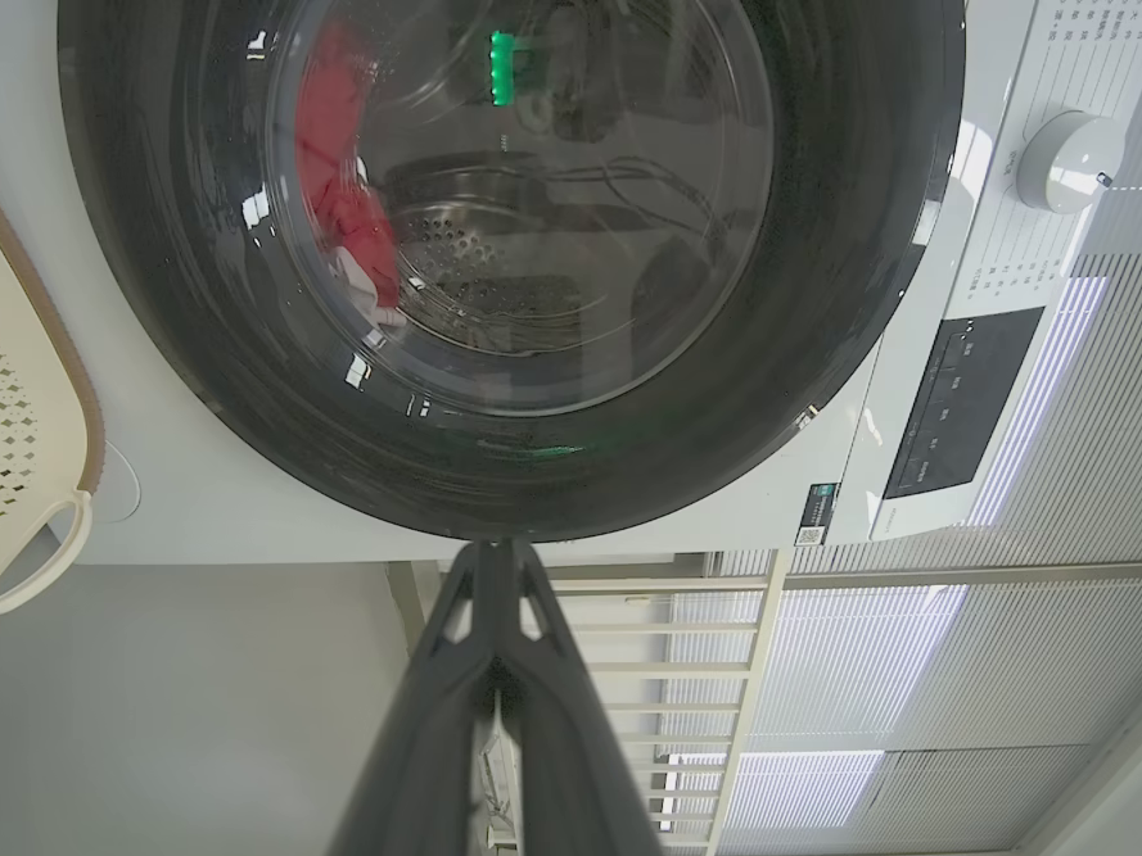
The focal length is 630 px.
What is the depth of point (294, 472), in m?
0.42
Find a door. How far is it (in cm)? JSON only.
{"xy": [180, 320], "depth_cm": 36.3}
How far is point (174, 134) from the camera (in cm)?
31.8
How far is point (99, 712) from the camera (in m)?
0.58
